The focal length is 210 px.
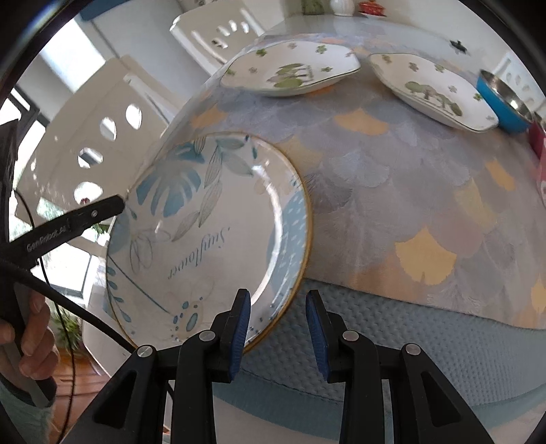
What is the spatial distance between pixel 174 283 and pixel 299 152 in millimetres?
153

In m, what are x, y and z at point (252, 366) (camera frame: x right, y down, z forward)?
(-0.015, 0.086, 0.127)

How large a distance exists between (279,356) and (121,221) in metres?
0.18

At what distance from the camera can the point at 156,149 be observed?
241mm

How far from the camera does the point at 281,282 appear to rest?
0.12 metres

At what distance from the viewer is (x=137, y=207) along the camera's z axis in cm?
16.7

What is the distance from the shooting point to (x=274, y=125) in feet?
0.64

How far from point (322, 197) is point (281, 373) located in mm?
130

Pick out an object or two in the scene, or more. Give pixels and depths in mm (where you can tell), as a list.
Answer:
- patterned cloth [392, 163]: 152 mm
- blue quilted cover [392, 341]: 112 mm
- blue metal bowl [505, 98]

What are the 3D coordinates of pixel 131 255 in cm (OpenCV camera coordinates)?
(-13.1, 1.2, 16.1)

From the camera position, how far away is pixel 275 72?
0.795ft

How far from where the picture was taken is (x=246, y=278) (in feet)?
0.46

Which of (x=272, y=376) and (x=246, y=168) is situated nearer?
(x=272, y=376)

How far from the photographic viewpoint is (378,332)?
0.381 ft

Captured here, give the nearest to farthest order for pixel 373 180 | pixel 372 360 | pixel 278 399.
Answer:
1. pixel 372 360
2. pixel 278 399
3. pixel 373 180

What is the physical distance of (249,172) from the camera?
154mm

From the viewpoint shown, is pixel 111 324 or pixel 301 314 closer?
pixel 301 314

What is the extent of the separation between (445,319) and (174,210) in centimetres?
23.4
